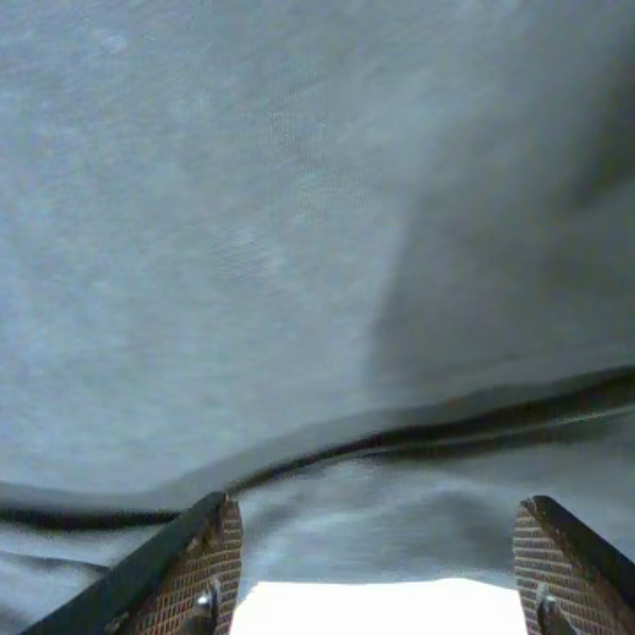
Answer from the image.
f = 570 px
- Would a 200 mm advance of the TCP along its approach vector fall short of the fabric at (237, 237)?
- No.
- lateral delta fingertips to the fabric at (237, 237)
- It's 38 mm left.
